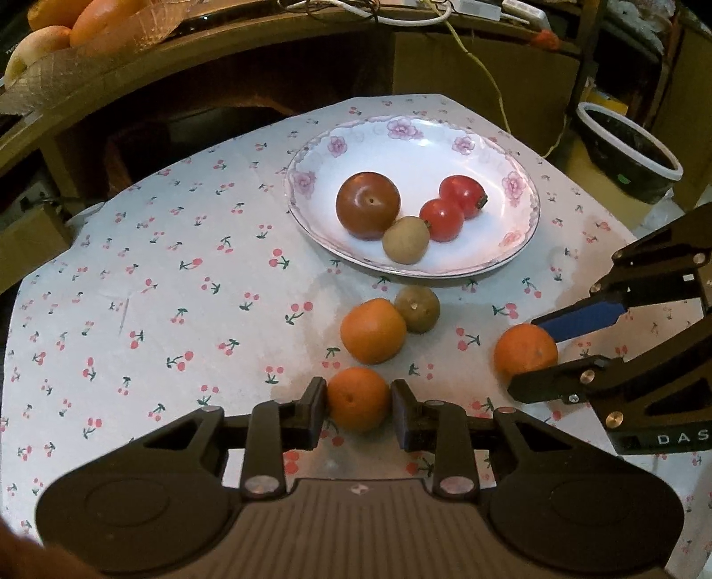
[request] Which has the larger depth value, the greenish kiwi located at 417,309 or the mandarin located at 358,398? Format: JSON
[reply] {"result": "greenish kiwi"}
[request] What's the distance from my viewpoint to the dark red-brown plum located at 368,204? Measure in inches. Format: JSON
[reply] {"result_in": 7.6}
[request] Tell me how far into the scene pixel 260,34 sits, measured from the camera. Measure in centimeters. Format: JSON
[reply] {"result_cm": 22.7}
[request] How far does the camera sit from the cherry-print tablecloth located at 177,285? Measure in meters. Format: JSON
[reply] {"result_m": 0.210}
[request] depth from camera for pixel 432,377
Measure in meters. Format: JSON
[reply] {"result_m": 0.176}
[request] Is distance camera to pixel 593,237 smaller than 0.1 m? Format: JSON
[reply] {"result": false}
